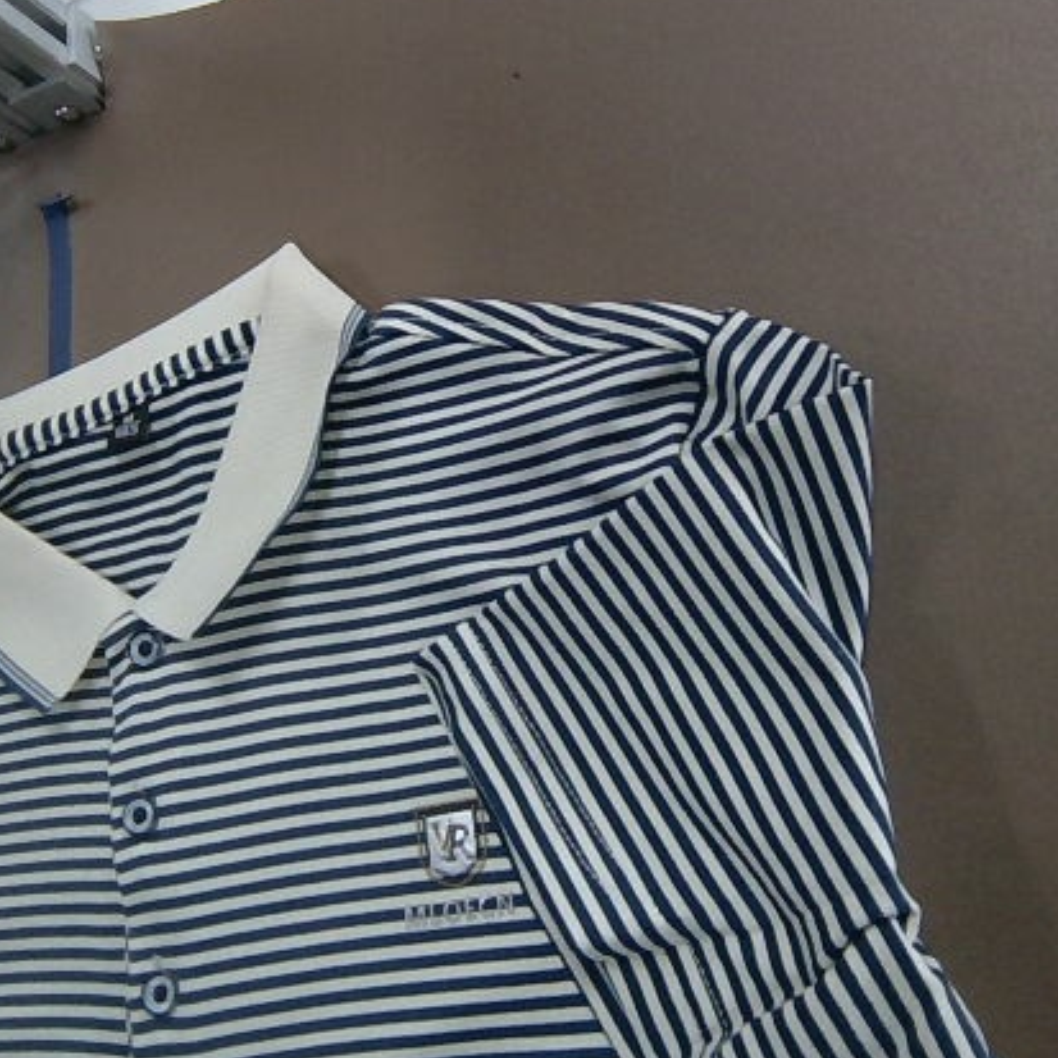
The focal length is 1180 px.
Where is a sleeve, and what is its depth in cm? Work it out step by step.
Pixel: (657, 708)
Edges: (468, 767), (868, 690)
Apparent size = sqrt((868 - 468)^2 + (767 - 690)^2) = 407 px
Physical size: about 10.6 cm
Distance from the camera = focal length * physical size / apparent size = 1180 * 10.6 / 407 = 30.7 cm
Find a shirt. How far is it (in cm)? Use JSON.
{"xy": [326, 682], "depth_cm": 34.5}
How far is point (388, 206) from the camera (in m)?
0.386
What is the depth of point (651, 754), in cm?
29.9
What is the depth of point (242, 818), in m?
0.341
